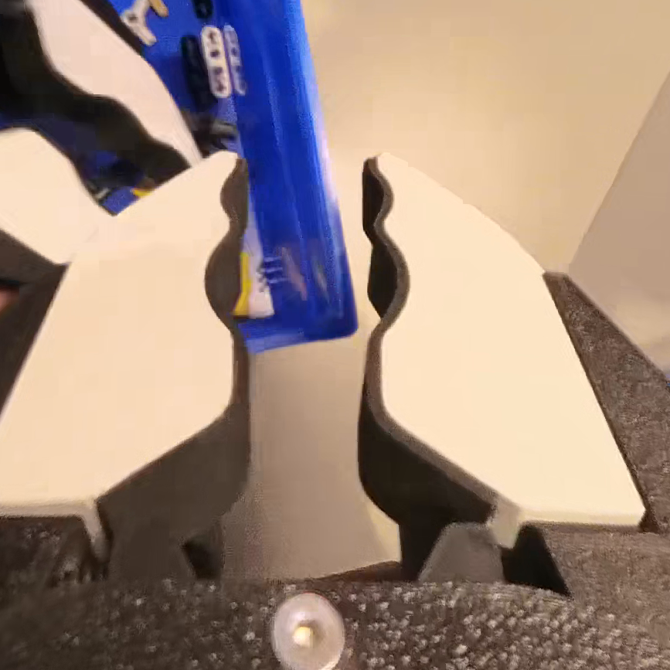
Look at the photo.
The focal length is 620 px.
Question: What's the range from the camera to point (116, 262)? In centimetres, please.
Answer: The depth is 9.3 cm.

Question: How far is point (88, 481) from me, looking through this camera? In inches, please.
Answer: Depth: 2.7 in.

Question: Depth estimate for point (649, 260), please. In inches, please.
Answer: Depth: 13.8 in.

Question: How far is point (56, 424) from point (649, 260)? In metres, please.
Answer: Somewhere around 0.349 m.

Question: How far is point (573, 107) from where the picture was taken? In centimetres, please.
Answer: Point (573, 107) sits about 26.3 cm away.

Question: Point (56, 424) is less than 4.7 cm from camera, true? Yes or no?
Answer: No.

